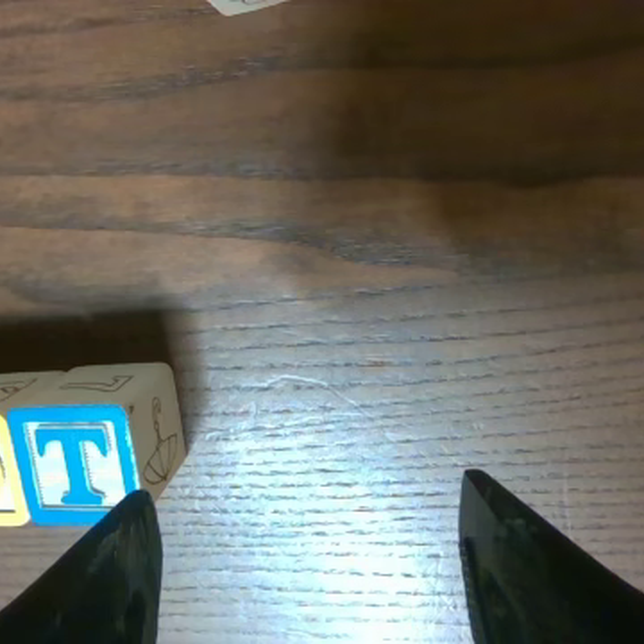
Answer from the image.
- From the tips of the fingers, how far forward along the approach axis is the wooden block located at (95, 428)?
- 36 mm
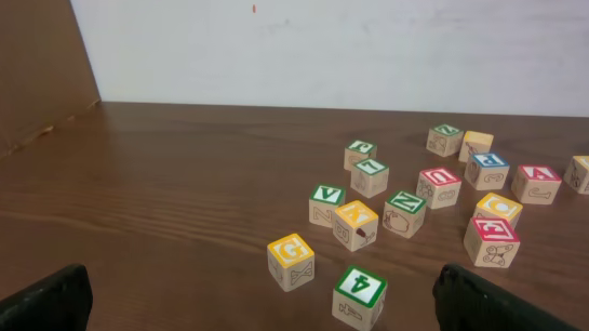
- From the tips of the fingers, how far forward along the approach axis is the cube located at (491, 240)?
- 156 mm
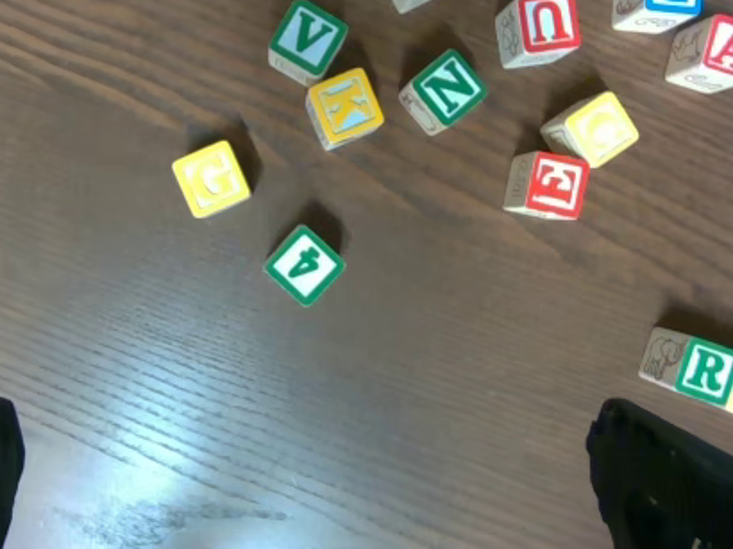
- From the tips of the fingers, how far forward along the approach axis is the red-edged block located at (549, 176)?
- 205 mm
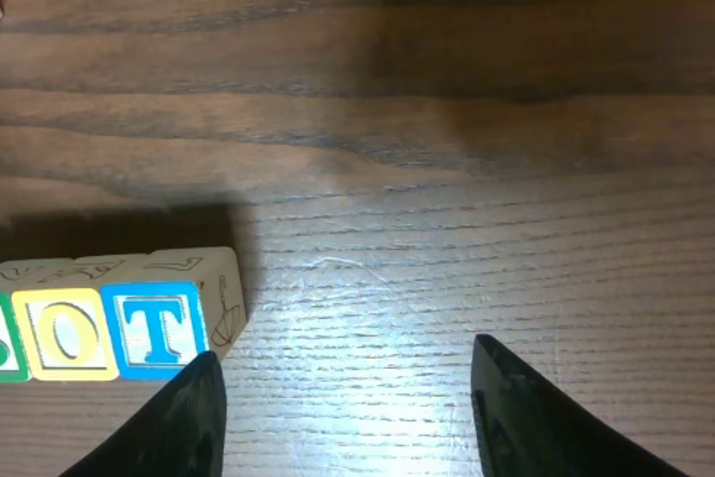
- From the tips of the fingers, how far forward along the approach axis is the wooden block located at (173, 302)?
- 36 mm
